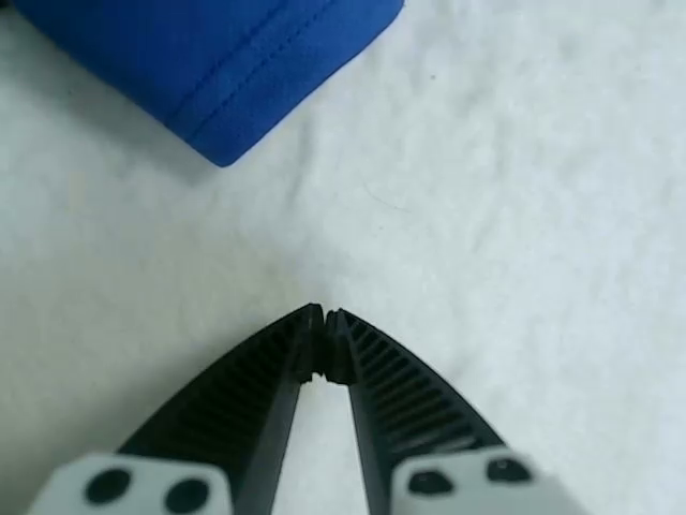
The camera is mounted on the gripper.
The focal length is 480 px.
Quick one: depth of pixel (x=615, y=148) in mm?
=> 149
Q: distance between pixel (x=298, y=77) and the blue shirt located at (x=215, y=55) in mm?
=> 21
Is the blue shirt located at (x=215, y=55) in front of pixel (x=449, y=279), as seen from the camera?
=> yep
